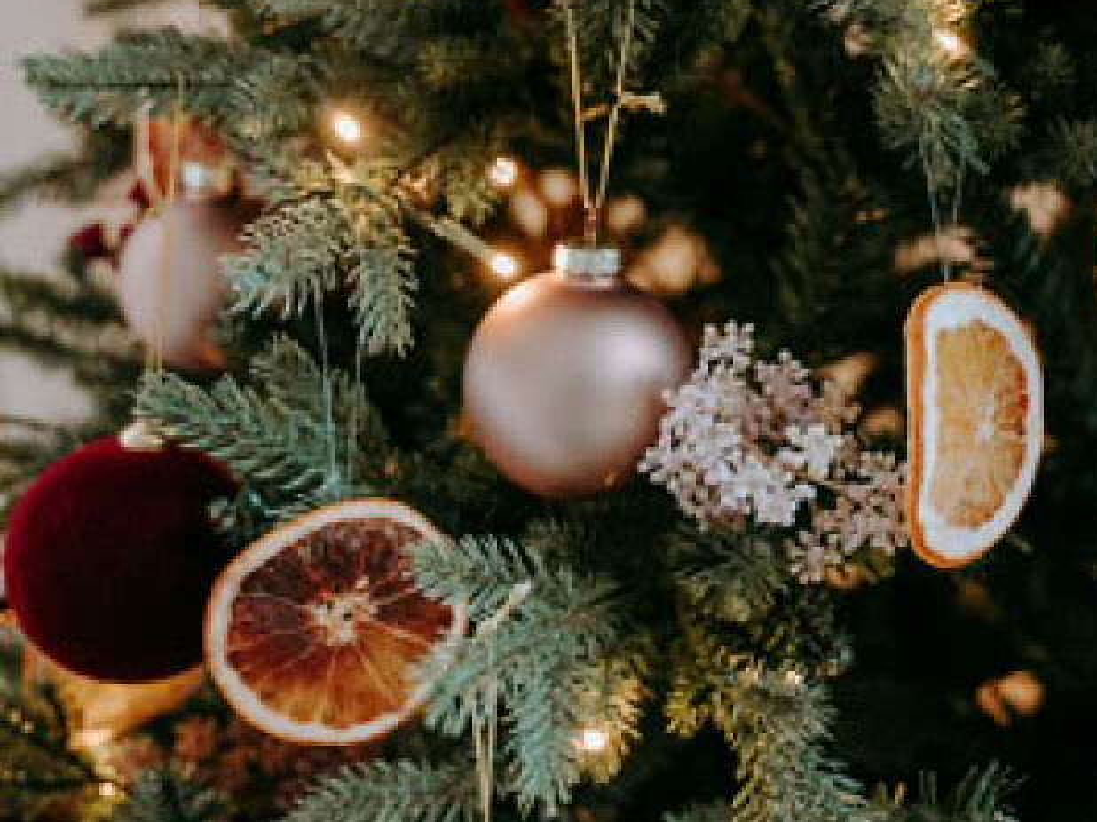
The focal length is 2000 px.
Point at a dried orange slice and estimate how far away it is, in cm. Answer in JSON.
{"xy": [970, 423], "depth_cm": 52.1}
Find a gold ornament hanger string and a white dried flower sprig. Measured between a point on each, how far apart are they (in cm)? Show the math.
Gold ornament hanger string: pixel (489, 744), depth ≈ 50.8 cm
White dried flower sprig: pixel (778, 458), depth ≈ 52.3 cm
Gap across the image ≈ 10.3 cm
Depth gap = 52.3 - 50.8 = 1.5 cm
Total distance = √(gap across the image² + depth gap²) = √(10.3² + 1.5²) = 10.4 cm
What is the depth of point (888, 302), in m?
0.676
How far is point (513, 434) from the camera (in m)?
0.551
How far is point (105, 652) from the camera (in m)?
0.612
